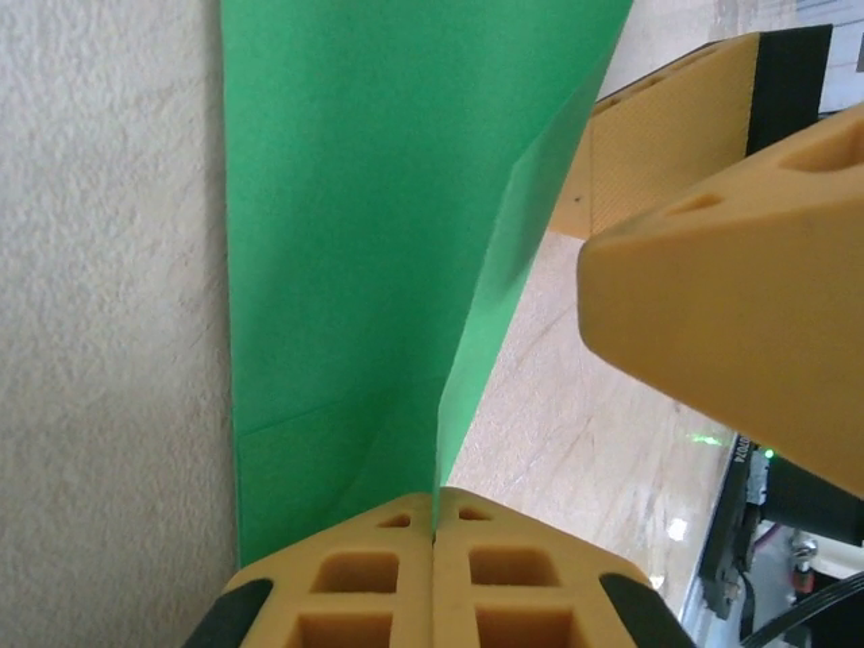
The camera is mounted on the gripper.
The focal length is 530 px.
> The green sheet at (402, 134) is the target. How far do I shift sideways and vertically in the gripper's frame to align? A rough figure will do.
5 millimeters left, then 60 millimeters up.
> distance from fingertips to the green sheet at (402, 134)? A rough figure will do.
68 millimeters.
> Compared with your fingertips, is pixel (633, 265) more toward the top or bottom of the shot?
Top.
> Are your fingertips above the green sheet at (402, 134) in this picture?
No.
